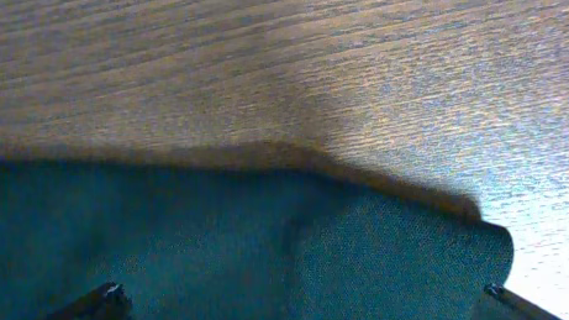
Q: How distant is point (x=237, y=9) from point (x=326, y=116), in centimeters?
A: Around 5.1 centimeters.
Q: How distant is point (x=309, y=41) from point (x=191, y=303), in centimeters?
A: Around 11.2 centimeters.
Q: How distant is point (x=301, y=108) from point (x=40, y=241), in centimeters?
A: Around 12.1 centimeters.
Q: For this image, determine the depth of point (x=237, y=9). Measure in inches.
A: Around 5.7 inches.
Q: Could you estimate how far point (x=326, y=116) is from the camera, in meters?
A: Around 0.147 meters.
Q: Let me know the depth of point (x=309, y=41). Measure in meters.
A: Around 0.144 meters.
